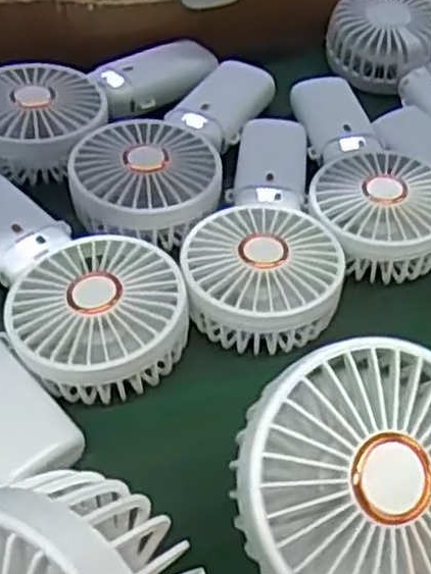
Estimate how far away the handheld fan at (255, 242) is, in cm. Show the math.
Opposite edges: (258, 120), (258, 354)
True span ≈ 14.1 cm
Span in pixels = 354 − 120 = 234 px
Focal length ≈ 790 px
Distance = focal length × true span / span in pixels = 790 × 14.1 / 234 = 47.6 cm
